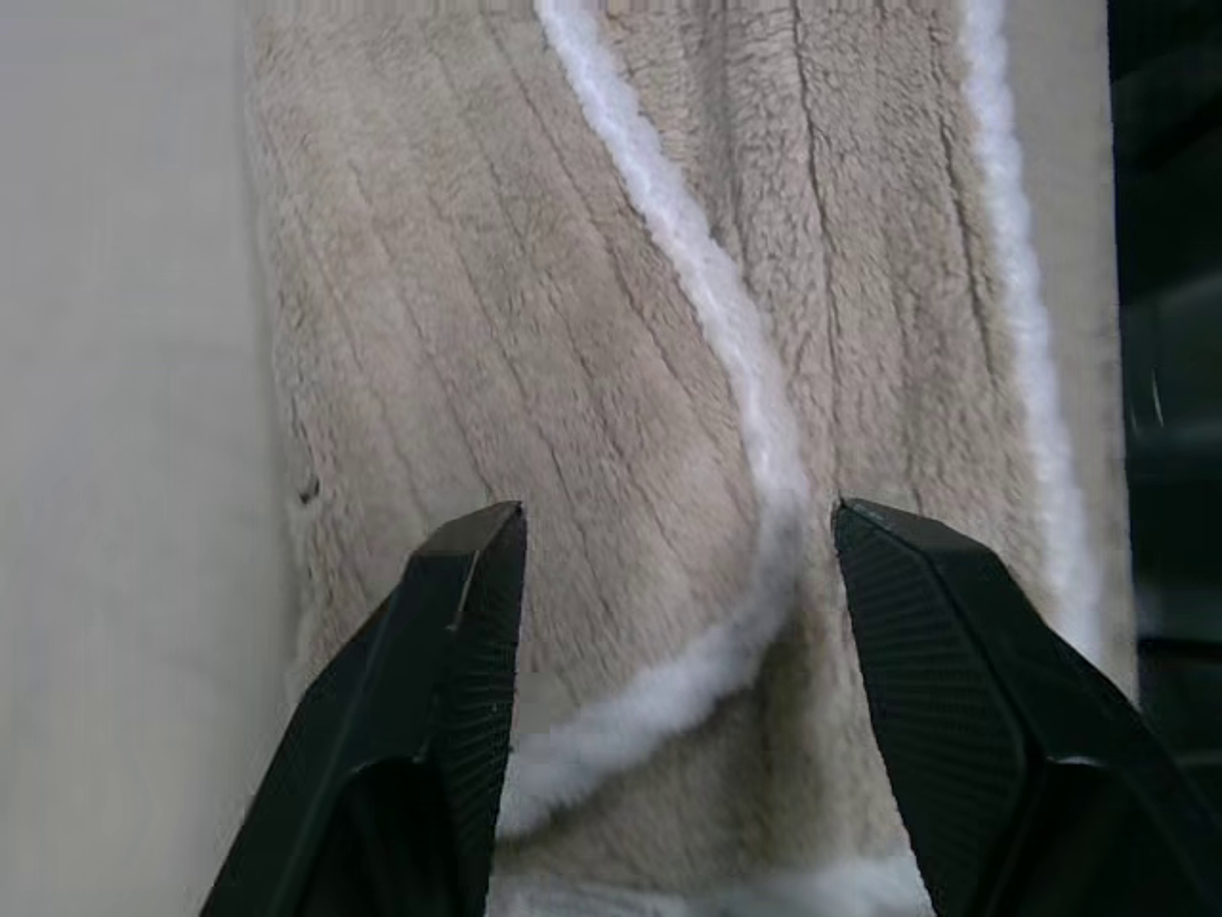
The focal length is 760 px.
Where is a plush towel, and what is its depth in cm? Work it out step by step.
Pixel: (629, 287)
Endpoints: (287, 458), (1121, 458)
Apparent span = 1121 − 287 = 834 px
Physical span ≈ 13.0 cm
Depth = focal length × physical span ÷ apparent span = 760 × 13.0 ÷ 834 = 11.8 cm
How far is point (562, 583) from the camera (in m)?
0.111
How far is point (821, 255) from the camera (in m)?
0.116
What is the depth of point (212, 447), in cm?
14.8
